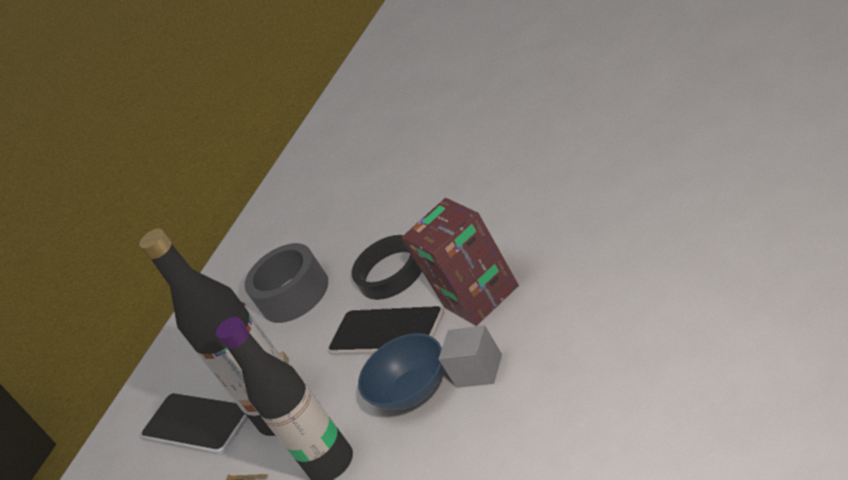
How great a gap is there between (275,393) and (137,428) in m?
0.39

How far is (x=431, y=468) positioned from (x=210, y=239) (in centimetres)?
198.7

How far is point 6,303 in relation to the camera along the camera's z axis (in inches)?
141.35

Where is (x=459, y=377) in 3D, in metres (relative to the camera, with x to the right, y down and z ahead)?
(0.040, 0.156, 1.539)

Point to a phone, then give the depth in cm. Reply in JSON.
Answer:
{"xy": [195, 423], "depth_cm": 170.6}

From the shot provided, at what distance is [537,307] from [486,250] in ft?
0.30

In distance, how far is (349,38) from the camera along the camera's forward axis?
12.599 ft

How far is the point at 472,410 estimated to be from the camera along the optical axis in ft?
4.98

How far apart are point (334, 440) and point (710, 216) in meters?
0.51

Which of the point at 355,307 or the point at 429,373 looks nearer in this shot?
the point at 429,373

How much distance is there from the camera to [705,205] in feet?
5.24

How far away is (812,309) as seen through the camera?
1.41m

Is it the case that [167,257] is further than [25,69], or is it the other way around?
[25,69]

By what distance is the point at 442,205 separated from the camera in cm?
160.8

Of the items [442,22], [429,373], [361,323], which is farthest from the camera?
[442,22]

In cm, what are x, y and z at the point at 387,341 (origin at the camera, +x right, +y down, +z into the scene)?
(-4.5, 12.4, 165.8)

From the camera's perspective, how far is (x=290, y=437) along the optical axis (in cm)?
148.9

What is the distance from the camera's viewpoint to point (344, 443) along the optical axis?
153.7 centimetres
